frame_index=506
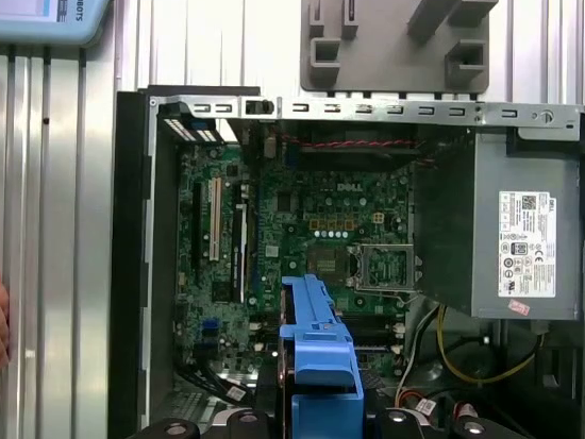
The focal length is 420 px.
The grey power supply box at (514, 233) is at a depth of 12.2 inches.
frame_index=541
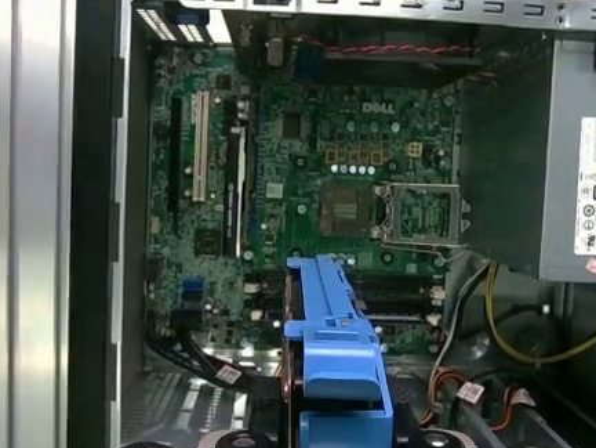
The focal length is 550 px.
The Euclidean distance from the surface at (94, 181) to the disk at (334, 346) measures 7.4 inches.
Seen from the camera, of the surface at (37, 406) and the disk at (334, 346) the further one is the surface at (37, 406).
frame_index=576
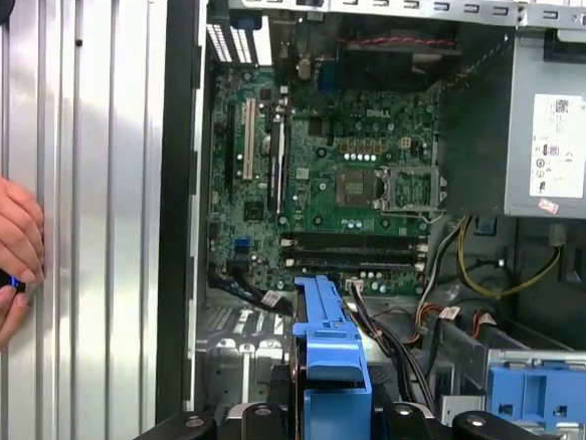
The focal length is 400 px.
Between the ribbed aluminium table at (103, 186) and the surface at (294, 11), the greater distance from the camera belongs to the ribbed aluminium table at (103, 186).
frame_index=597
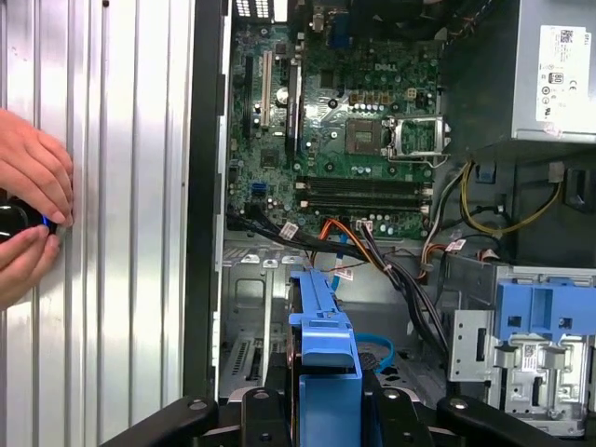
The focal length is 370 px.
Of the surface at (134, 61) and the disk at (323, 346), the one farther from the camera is the surface at (134, 61).
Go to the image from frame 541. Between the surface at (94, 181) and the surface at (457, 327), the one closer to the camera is the surface at (94, 181).
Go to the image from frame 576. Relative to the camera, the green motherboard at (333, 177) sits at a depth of 17.4 inches.
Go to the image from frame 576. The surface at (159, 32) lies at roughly 18.0 inches from the camera.
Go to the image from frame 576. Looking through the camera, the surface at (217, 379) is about 17.9 inches away.
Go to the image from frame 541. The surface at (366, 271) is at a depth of 17.8 inches.
